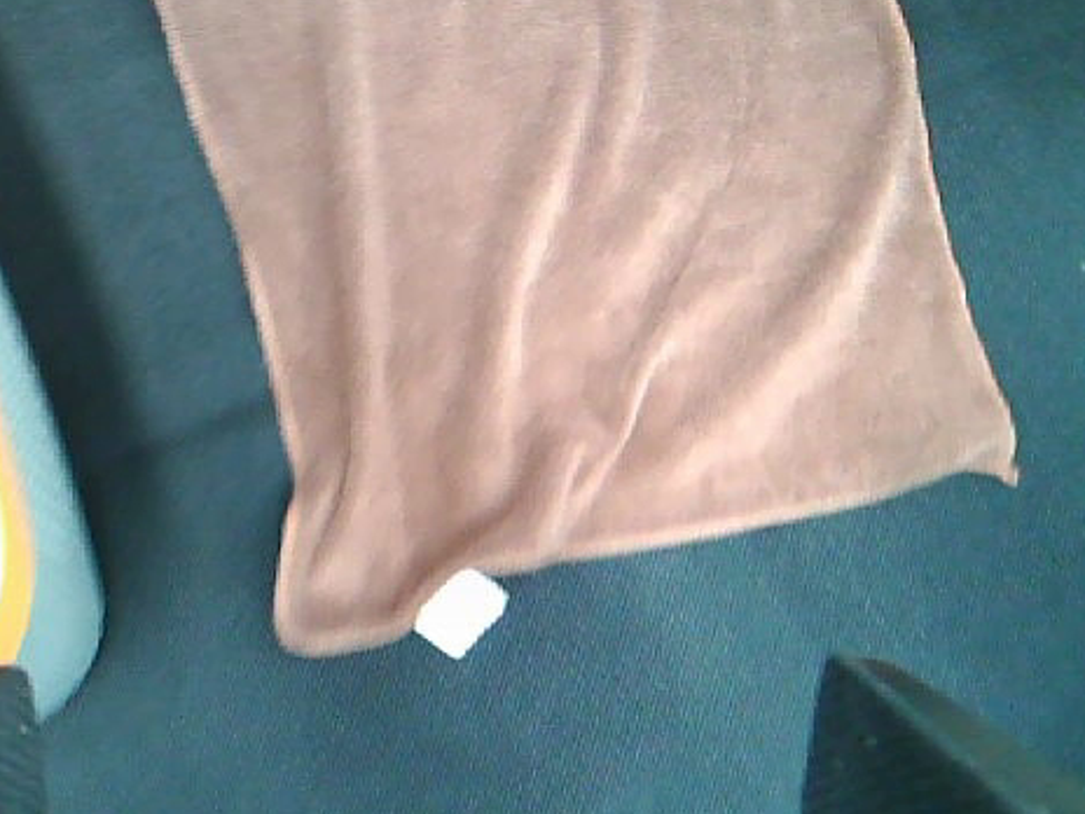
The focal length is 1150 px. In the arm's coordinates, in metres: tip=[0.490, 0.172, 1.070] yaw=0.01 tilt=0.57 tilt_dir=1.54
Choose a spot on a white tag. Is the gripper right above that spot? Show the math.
White tag: at (466, 606)
Spot straight below the gripper: (378, 701)
Gap right in the image ≈ 0.034 m
Gap up in the image ≈ 0.037 m
Image right, in the arm's axes = (cos(yaw), sin(yaw)) = (cos(0.01), sin(0.01)) = (1.000, 0.010)
Image up, in the arm's axes = (-sin(yaw), cos(yaw)) = (-0.010, 1.000)
Move = gap right × image right + gap up × image up = 0.034 × (1.000, 0.010) + 0.037 × (-0.010, 1.000) = (0.034, 0.037) m
Target = tip + move = (0.490, 0.172) + (0.034, 0.037) = (0.524, 0.209) m
Length of the move = √(0.034² + 0.037²) = 0.050 m
Lined up (within 0.02 m)? 0.050 ≥ 0.02, so no
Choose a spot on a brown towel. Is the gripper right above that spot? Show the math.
Brown towel: at (581, 197)
Spot straight below the gripper: (378, 701)
Gap right in the image ≈ 0.083 m
Gap up in the image ≈ 0.215 m
Image right, in the arm's axes = (cos(yaw), sin(yaw)) = (cos(0.01), sin(0.01)) = (1.000, 0.010)
Image up, in the arm's axes = (-sin(yaw), cos(yaw)) = (-0.010, 1.000)
Move = gap right × image right + gap up × image up = 0.083 × (1.000, 0.010) + 0.215 × (-0.010, 1.000) = (0.081, 0.216) m
Target = tip + move = (0.490, 0.172) + (0.081, 0.216) = (0.571, 0.388) m
Length of the move = √(0.081² + 0.216²) = 0.231 m
Lined up (within 0.02 m)? 0.231 ≥ 0.02, so no
